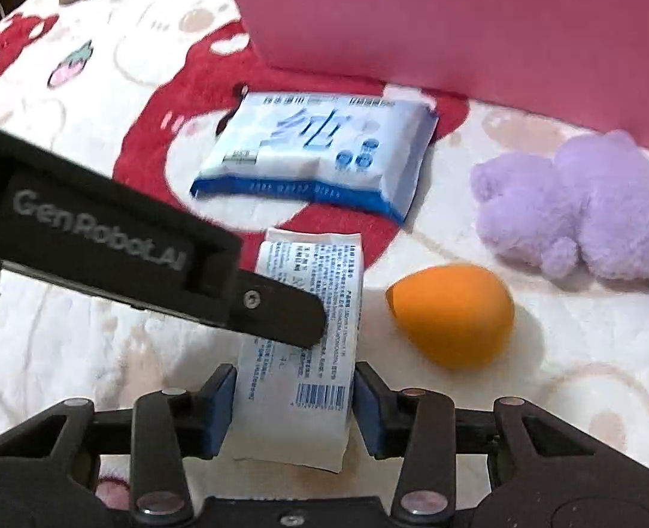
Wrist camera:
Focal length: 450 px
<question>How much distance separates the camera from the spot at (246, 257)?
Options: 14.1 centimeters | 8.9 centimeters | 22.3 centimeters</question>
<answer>22.3 centimeters</answer>
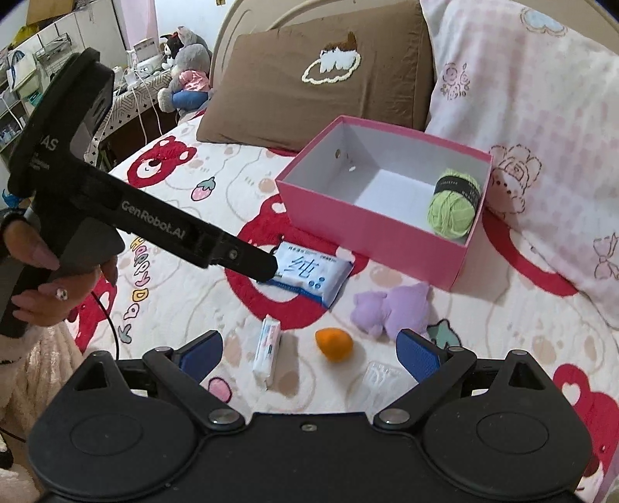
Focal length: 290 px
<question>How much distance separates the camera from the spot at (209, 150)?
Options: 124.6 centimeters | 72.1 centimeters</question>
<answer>72.1 centimeters</answer>
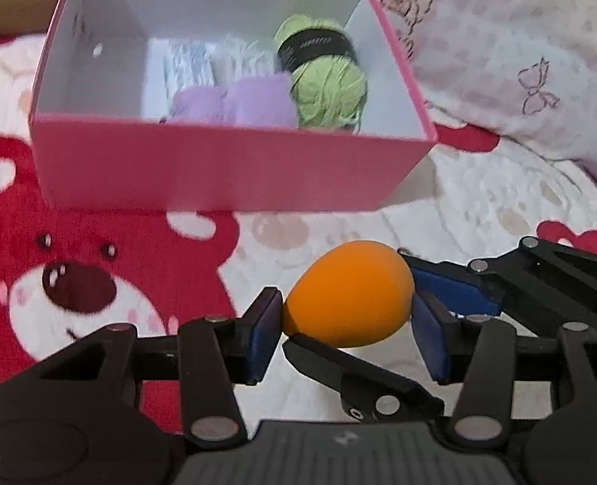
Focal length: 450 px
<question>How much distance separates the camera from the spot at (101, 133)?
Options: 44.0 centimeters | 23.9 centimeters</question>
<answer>23.9 centimeters</answer>
